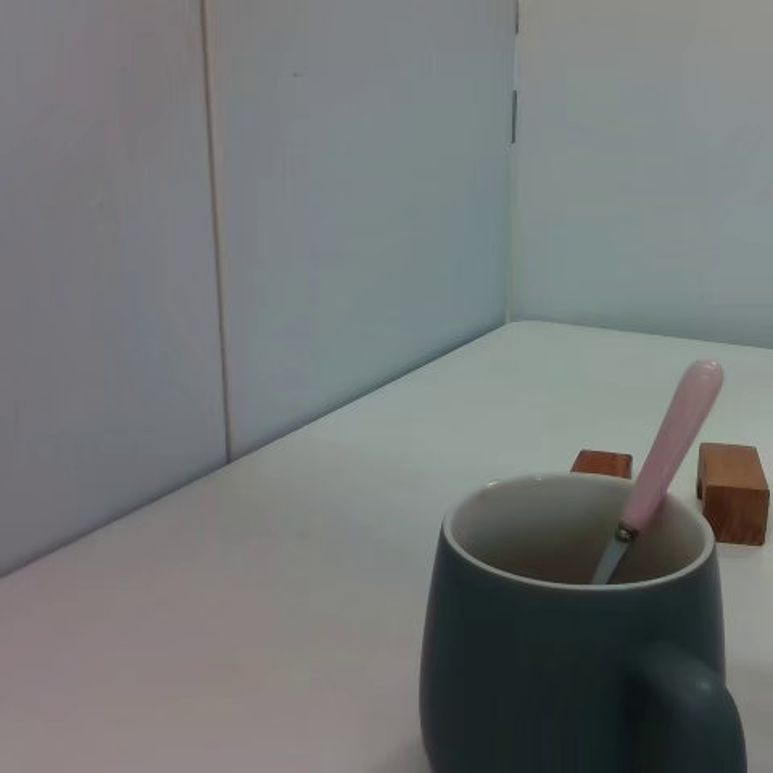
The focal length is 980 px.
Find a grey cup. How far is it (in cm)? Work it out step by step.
Location: (562, 661)
Endpoints: (427, 623), (722, 623)
Size in pixels = 722 - 427 = 295 px
Actual size ≈ 8.3 cm
Distance = focal length · actual size / size in pixels = 980 · 8.3 / 295 = 27.6 cm
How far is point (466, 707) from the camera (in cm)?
27.0
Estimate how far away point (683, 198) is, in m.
0.833
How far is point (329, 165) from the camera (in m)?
0.599
